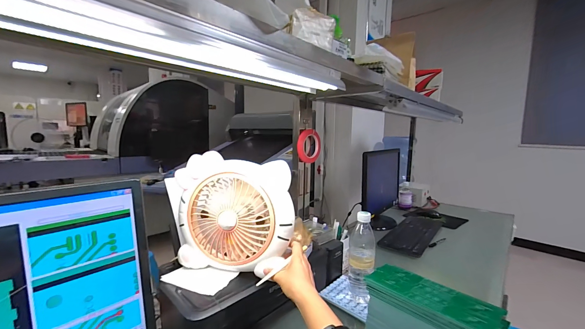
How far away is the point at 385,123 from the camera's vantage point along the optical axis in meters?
2.053

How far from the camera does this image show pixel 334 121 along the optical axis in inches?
73.57

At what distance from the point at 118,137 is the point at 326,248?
8.062 ft

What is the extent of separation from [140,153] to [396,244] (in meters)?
2.419

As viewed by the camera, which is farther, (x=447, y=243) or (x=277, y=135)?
(x=277, y=135)

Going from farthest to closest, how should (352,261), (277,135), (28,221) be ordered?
(277,135) → (352,261) → (28,221)

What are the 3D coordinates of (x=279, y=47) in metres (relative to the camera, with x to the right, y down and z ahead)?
(-0.021, -0.184, 0.411)

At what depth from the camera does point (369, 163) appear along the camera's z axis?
1115mm

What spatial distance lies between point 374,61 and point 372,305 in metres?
0.639

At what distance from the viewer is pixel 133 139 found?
96.93 inches

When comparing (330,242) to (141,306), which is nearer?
(141,306)

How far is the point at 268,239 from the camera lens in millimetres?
534

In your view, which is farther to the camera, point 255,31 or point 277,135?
point 277,135

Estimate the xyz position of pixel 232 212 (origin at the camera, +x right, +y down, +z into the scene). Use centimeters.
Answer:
(-12.5, 9.9, 54.1)

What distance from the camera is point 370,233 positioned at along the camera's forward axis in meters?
0.653

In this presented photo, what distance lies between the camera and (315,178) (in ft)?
6.599

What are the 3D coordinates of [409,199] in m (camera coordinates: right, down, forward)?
(0.638, 0.190, 1.430)

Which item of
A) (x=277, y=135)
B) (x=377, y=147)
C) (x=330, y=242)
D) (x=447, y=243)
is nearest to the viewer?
(x=330, y=242)

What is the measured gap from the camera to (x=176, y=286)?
0.525 meters

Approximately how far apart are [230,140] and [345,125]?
1.285m

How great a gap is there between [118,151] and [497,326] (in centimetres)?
283.0

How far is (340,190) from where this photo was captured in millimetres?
1903

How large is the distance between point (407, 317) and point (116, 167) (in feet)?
8.893
